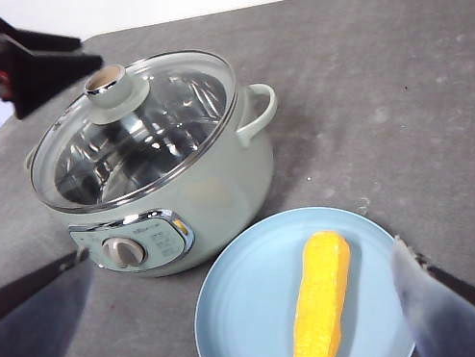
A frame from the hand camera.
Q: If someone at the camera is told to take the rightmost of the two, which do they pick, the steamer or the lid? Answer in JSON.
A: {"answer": "the steamer"}
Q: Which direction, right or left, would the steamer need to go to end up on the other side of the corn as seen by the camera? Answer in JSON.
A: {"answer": "right"}
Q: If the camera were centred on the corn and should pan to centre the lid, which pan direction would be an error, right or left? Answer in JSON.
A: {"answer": "right"}
